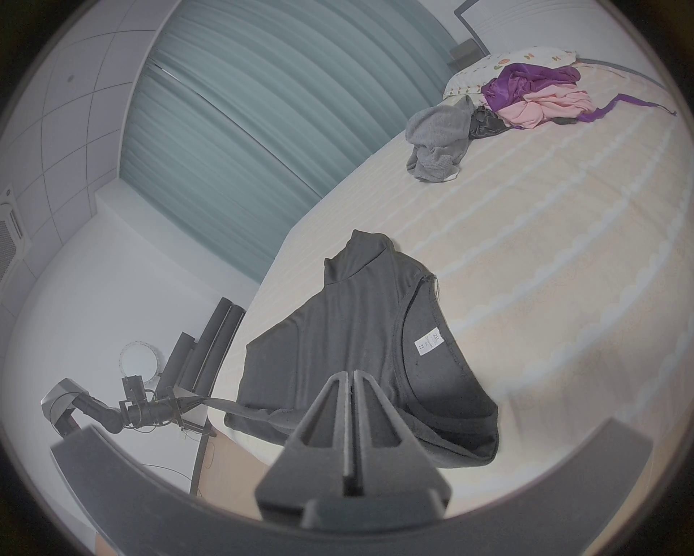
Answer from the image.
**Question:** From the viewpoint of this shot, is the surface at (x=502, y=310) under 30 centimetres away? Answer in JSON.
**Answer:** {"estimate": true}

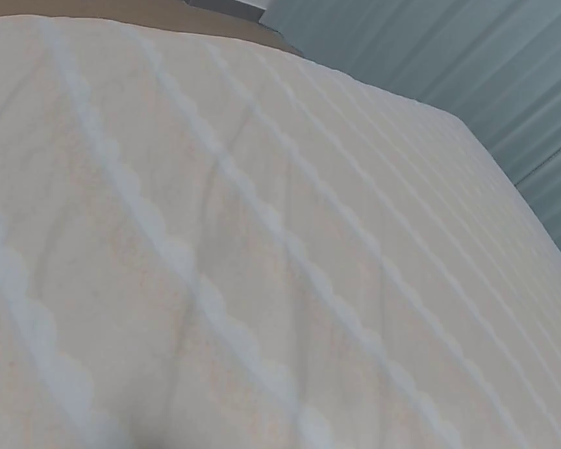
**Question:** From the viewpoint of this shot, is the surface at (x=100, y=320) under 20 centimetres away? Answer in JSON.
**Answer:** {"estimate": true}

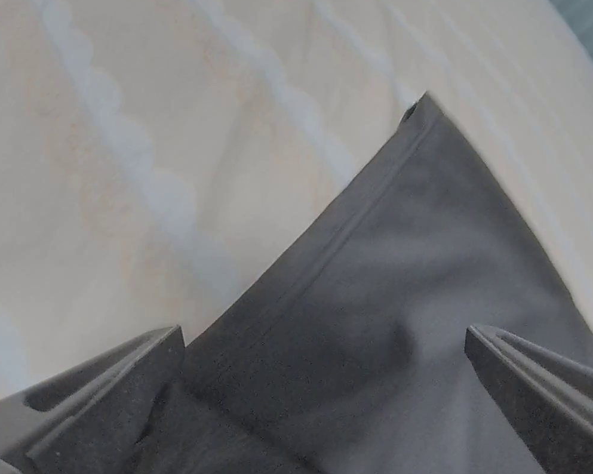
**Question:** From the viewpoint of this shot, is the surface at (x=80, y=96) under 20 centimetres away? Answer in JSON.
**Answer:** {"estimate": true}

